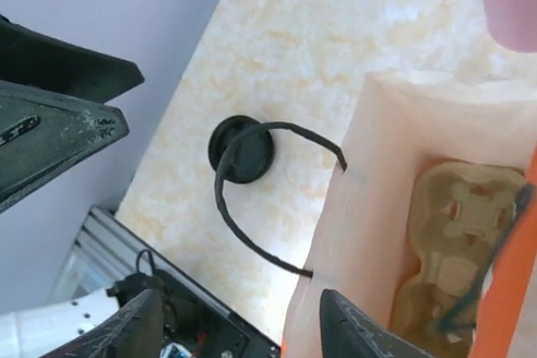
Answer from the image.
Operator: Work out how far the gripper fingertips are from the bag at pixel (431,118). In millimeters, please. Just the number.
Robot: 265
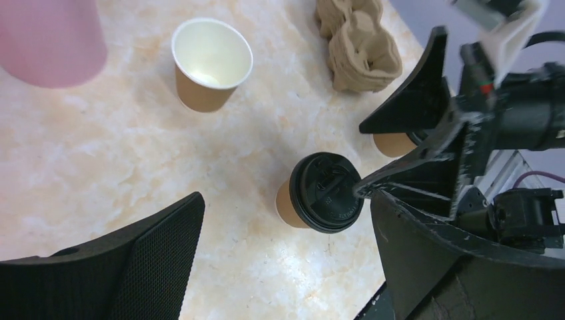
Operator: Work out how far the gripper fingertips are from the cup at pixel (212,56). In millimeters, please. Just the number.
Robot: 281
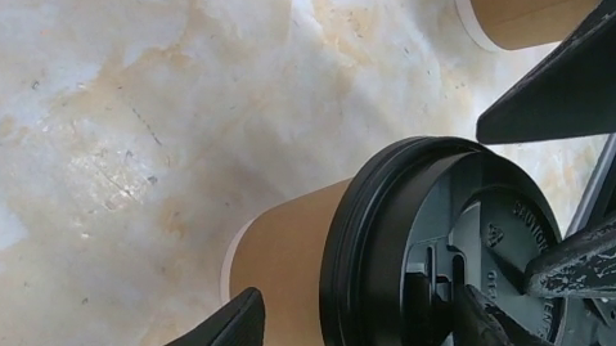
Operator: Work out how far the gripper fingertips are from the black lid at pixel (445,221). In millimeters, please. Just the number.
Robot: 31
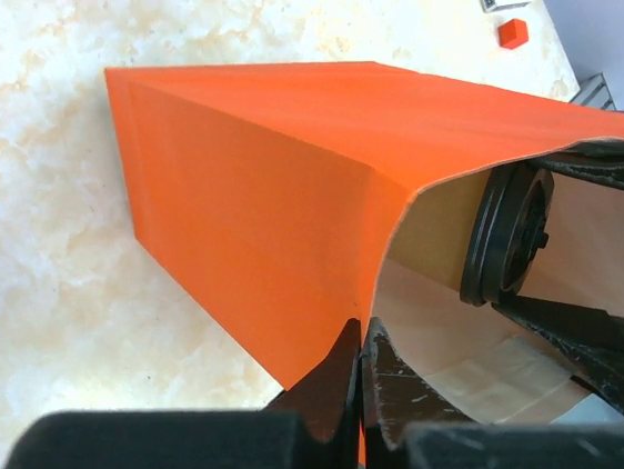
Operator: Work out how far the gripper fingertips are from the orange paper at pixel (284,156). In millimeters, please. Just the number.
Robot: 60
